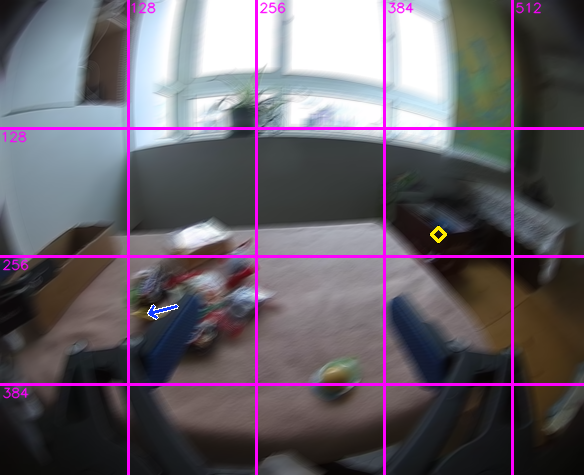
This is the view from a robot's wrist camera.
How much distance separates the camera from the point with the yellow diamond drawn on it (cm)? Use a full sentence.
The point with the yellow diamond drawn on it lies at roughly 63.4 centimetres from the camera.

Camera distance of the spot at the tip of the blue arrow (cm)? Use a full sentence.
From where the picture was taken, the spot at the tip of the blue arrow is about 22.6 centimetres away.

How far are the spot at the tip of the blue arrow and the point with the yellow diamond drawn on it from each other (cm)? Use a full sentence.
The spot at the tip of the blue arrow and the point with the yellow diamond drawn on it are 78.0 centimetres apart.

